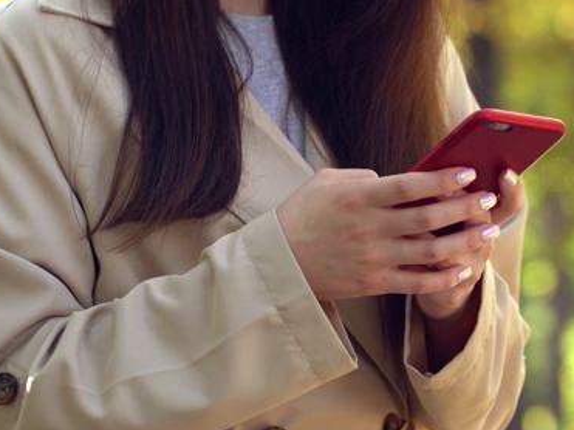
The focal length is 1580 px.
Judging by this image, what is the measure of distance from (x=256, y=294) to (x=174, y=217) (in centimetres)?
18

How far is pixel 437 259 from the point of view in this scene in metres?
1.84

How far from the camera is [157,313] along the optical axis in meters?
1.91

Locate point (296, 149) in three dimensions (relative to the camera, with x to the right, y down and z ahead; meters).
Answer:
(0.01, -0.09, 2.19)

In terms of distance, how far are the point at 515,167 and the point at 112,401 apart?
0.57 metres

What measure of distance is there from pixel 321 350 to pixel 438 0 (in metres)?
0.74

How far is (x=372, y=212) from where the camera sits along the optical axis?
5.94ft

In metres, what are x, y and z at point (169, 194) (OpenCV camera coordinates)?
(-0.15, -0.03, 1.98)

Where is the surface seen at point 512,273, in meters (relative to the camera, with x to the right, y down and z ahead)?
(0.36, 0.09, 2.52)

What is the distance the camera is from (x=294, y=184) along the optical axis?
83.8 inches

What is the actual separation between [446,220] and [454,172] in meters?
0.06

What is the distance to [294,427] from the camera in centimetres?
208

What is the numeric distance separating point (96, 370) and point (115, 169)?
0.87 ft

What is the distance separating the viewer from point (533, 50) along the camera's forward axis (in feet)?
40.5

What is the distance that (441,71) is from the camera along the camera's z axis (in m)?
2.45

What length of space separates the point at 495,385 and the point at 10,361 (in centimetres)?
70

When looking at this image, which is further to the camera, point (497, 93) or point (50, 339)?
point (497, 93)

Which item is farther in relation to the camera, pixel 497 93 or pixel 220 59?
pixel 497 93

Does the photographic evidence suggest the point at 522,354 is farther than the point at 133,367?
Yes

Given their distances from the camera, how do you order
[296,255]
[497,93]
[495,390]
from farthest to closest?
1. [497,93]
2. [495,390]
3. [296,255]

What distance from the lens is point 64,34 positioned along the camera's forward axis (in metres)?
2.07

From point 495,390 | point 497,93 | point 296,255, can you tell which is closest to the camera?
point 296,255

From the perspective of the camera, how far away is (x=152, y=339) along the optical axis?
6.25 ft
